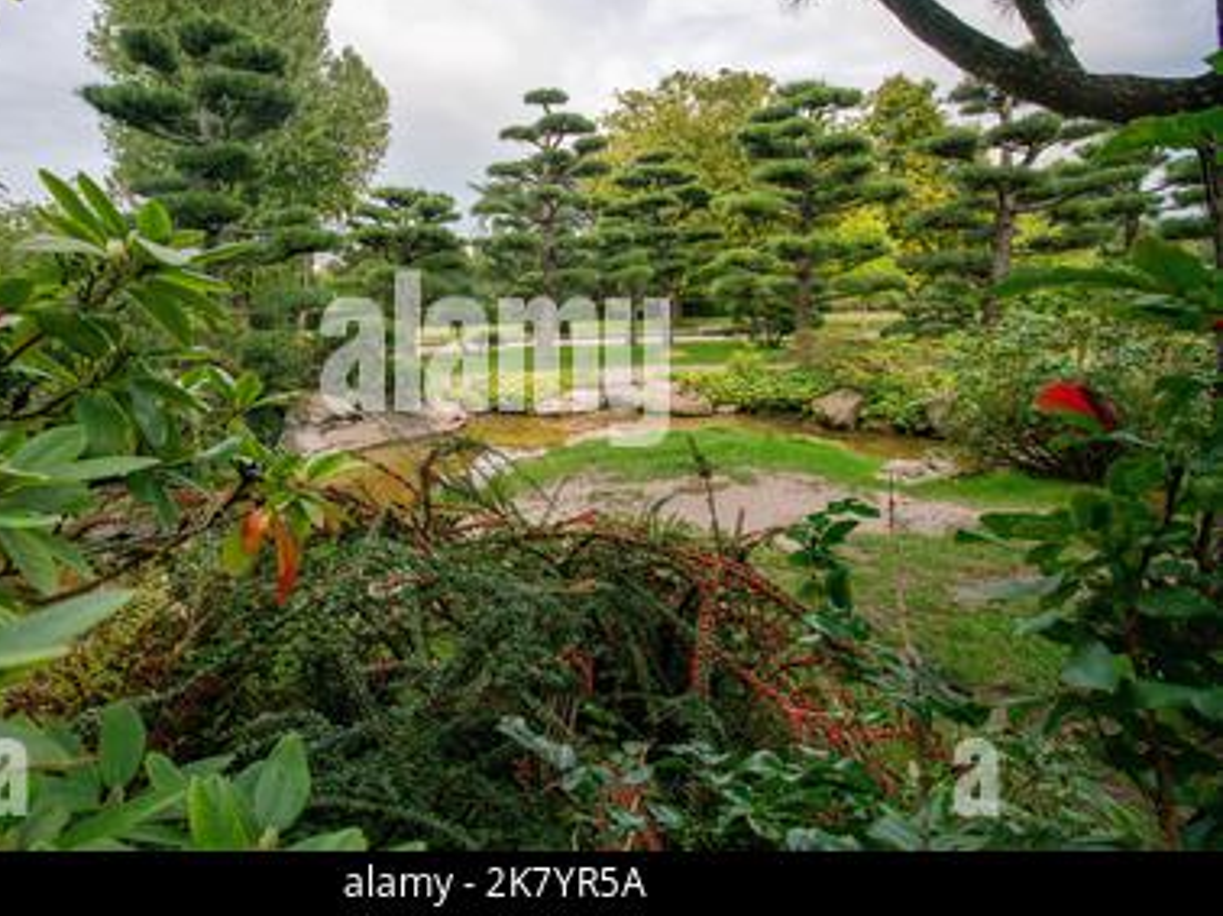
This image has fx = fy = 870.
1. Whats the length of the shrub at (499, 665)
Use centimeters. Reply in plain English.
Somewhere around 204 centimetres.
2. What depth does the camera see the shrub at (499, 665) at? Use centimeters. Reply in plain English.
The depth is 237 centimetres.
